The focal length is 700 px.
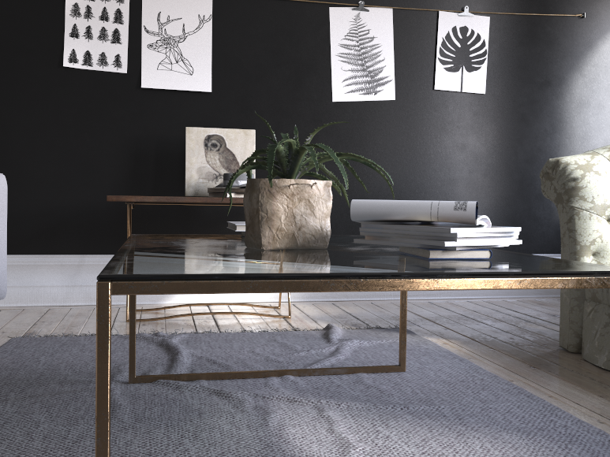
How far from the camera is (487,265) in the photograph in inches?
59.3

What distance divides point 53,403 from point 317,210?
1174 mm

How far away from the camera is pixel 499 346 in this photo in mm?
3425

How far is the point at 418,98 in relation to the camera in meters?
5.03

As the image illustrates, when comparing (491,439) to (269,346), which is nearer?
(491,439)

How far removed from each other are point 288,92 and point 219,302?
1.52m

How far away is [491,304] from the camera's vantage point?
485 cm

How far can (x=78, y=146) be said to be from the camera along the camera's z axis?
4.57 meters

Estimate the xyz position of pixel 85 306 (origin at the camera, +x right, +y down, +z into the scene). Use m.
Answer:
(-1.41, 0.50, 4.57)

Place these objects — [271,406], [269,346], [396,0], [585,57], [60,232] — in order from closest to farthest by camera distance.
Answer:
[271,406] → [269,346] → [60,232] → [396,0] → [585,57]

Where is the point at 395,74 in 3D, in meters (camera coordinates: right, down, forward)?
(0.65, -1.11, 4.99)

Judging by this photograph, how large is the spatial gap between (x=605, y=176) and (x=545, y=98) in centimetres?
210

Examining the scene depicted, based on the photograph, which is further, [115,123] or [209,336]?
[115,123]

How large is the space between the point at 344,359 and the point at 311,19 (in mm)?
2700

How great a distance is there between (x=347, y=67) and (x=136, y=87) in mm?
1446

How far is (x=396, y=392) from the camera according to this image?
8.35ft

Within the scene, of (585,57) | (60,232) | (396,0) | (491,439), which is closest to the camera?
(491,439)

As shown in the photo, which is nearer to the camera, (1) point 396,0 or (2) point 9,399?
(2) point 9,399

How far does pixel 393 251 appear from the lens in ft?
6.24

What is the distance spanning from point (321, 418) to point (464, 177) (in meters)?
3.26

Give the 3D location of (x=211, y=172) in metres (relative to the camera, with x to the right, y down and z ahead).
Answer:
(-0.59, -0.35, 4.44)

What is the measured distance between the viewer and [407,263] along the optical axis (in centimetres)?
154

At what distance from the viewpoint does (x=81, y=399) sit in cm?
244
